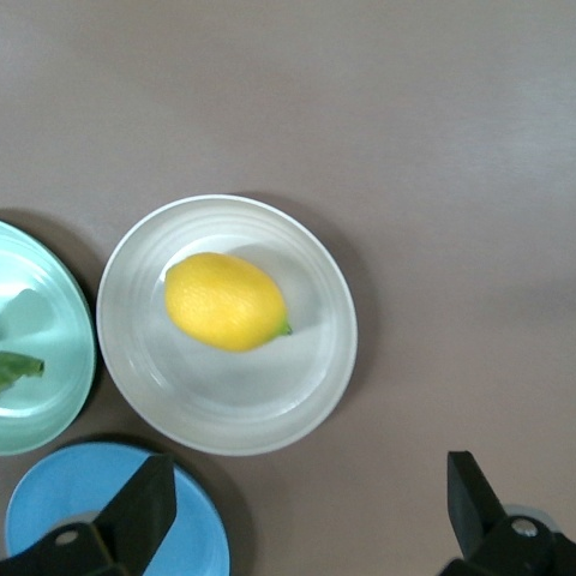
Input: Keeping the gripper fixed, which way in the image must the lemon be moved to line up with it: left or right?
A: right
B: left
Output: A
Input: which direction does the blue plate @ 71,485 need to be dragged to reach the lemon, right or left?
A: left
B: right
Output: B
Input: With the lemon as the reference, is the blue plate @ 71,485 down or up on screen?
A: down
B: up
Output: A
